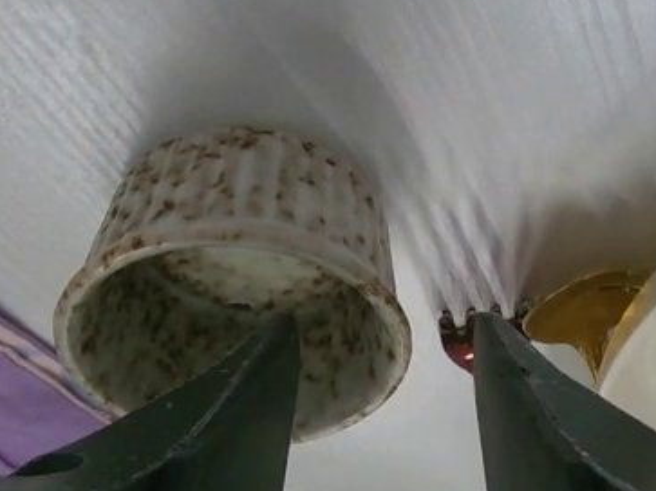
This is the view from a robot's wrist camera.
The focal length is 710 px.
From the camera's viewpoint, the closer of the spot at (450, 217) and the spot at (389, 322) is the spot at (389, 322).
The spot at (262, 468) and the spot at (6, 349) sit about 4.7 in from each other.
Straight-line distance, the spot at (389, 322) to the spot at (450, 217): 1.6 in.
